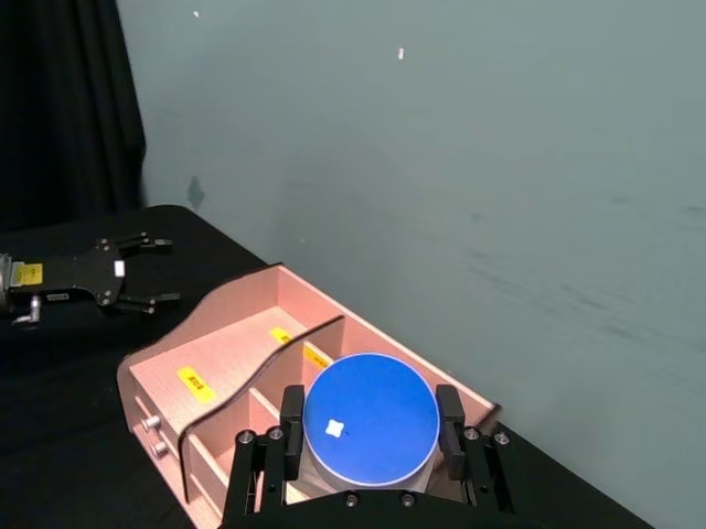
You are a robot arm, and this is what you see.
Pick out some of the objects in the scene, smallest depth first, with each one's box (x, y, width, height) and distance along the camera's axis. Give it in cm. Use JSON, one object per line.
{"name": "pink wooden desk organizer", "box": [118, 266, 381, 263], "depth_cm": 41.1}
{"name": "black curtain", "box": [0, 0, 145, 233], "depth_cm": 92.1}

